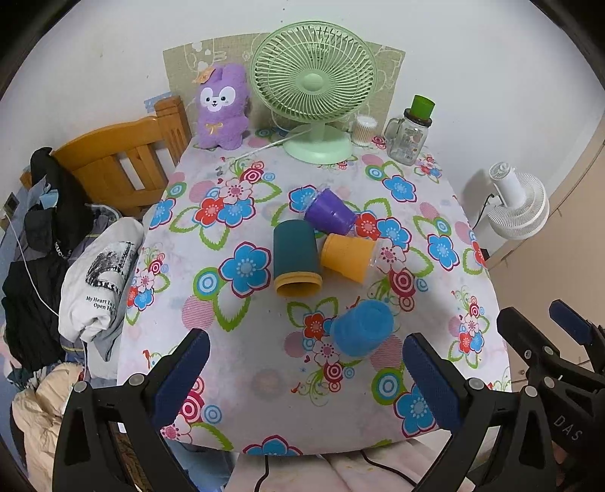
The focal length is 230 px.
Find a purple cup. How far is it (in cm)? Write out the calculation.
Location: (329, 211)
Opposite edges: (312, 200), (348, 232)
Apparent size = √((348 − 312)² + (232 − 200)²) = 48 px
Real size ≈ 7.4 cm
Distance = focal length × real size ÷ apparent size = 230 × 7.4 ÷ 48 = 35.5 cm
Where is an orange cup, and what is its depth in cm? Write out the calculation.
Location: (345, 256)
Opposite edges: (322, 248), (369, 263)
Apparent size = √((369 − 322)² + (263 − 248)²) = 49 px
Real size ≈ 7.2 cm
Distance = focal length × real size ÷ apparent size = 230 × 7.2 ÷ 49 = 33.8 cm
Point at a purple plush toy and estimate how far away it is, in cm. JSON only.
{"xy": [221, 107], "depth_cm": 42.1}
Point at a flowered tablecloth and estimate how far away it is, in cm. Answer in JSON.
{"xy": [265, 378], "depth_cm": 28.8}
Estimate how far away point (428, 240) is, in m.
0.42
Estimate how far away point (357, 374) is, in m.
0.30
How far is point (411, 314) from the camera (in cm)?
34.3
